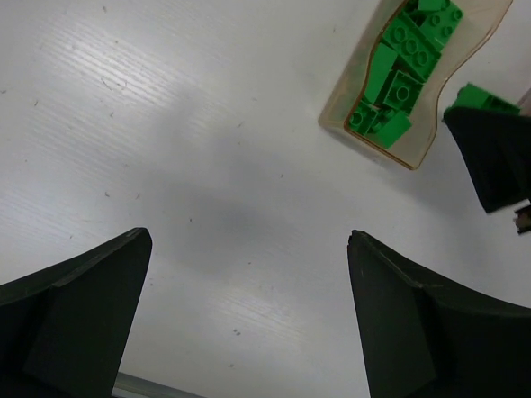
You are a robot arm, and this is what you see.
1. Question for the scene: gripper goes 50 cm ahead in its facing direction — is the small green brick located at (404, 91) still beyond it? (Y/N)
N.
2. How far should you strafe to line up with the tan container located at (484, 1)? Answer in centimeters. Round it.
20 cm right.
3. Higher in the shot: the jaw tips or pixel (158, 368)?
The jaw tips.
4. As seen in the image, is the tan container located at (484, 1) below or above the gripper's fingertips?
Above.
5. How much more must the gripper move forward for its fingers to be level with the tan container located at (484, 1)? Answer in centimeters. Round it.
24 cm.
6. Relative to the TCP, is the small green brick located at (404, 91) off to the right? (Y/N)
Y.
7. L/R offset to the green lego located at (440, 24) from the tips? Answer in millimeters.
169 mm right.
